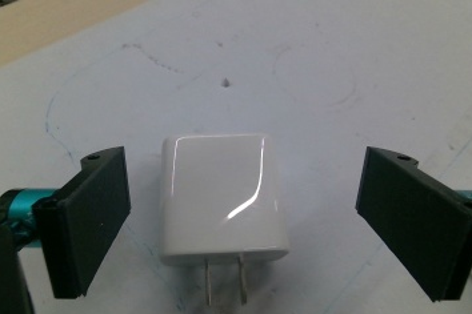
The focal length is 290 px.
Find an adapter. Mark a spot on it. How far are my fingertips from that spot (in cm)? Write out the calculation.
Where the fingertips would meet: pixel (242, 178), depth ≈ 11.4 cm
Adapter: pixel (224, 224), depth ≈ 10.6 cm
Forward = object depth - fingertip depth = 10.6 - 11.4 = -0.8 cm
Right of the fingertips ≈ -0.7 cm
Down from the fingertips ≈ 1.6 cm
Total distance = √(forward² + right² + down²) = √((-0.8)² + (-0.7)² + 1.6²) = 1.9 cm
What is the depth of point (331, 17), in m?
0.203
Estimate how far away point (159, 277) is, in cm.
11.9
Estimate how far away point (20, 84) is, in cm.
16.4
